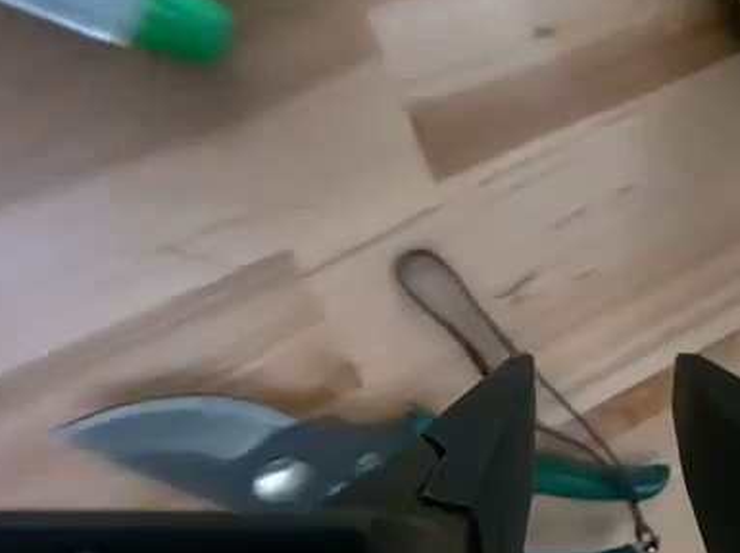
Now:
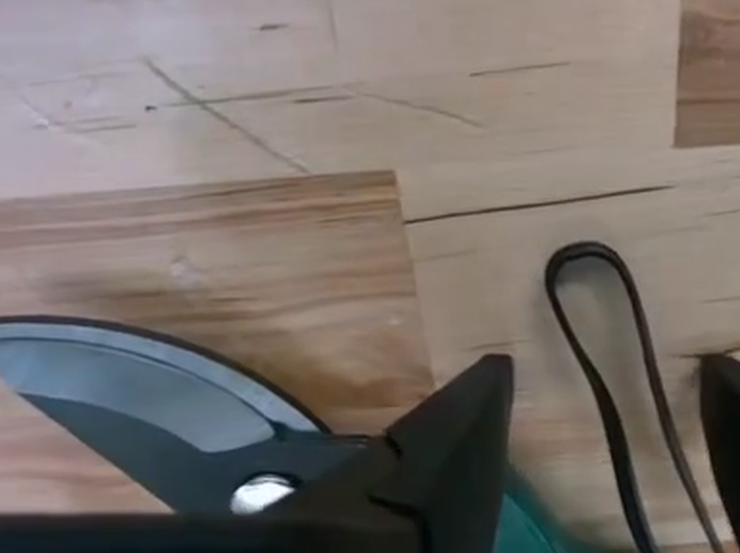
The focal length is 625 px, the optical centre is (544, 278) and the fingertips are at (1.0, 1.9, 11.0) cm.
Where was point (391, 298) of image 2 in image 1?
[311, 326]
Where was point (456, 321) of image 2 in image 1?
[359, 325]
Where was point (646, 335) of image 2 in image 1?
[469, 294]
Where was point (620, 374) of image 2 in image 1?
[469, 325]
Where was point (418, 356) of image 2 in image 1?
[340, 356]
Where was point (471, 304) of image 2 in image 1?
[362, 311]
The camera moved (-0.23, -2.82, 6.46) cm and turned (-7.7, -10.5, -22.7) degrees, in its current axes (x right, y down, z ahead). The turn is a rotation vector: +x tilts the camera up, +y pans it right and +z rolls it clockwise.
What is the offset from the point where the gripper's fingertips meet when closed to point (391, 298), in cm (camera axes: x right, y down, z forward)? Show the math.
Match in image 1: (311, 326)
Lens distortion: small
With the camera's turn undone = (311, 326) rotated by (7.7, 10.5, 22.7) degrees = (446, 176)
Shift in y = 176 - 298 = -122 px
Pixels from centre = 176 - 278 = -102 px
Depth = (focal length * move down - pixels from centre * move ahead) / shift = (625 * (-2.82) - (-102) * 6.46) / (-122) = (-1762.5 - (-658.92)) / (-122) = -1103.58 / (-122) = 9.0 cm
Right of the camera = (x - centre x) * depth / focal length = (391 - 544) * 9.0 / 625 = -2.2 cm
Down from the camera = (y - centre y) * depth / focal length = (298 - 278) * 9.0 / 625 = 0.3 cm
Offset = (right, down, depth) - fingertips = (-2.2, 0.3, 9.0) - (1.0, 1.9, 11.0) = (-3.2, -1.6, -2.0) cm
Between the fingers? no
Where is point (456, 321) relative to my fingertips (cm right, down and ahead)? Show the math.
Match in image 1: (359, 325)
Lens distortion: small
With the camera's turn undone = (359, 325) rotated by (7.7, 10.5, 22.7) degrees = (488, 192)
Shift in y = 192 - 321 = -129 px
Pixels from centre = 192 - 278 = -86 px
Depth = (focal length * move down - pixels from centre * move ahead) / shift = (625 * (-2.82) - (-86) * 6.46) / (-129) = (-1762.5 - (-555.56)) / (-129) = -1206.94 / (-129) = 9.4 cm
Right of the camera = (x - centre x) * depth / focal length = (456 - 544) * 9.4 / 625 = -1.3 cm
Down from the camera = (y - centre y) * depth / focal length = (321 - 278) * 9.4 / 625 = 0.6 cm
Offset = (right, down, depth) - fingertips = (-1.3, 0.6, 9.4) - (1.0, 1.9, 11.0) = (-2.3, -1.3, -1.6) cm
Between the fingers? maybe
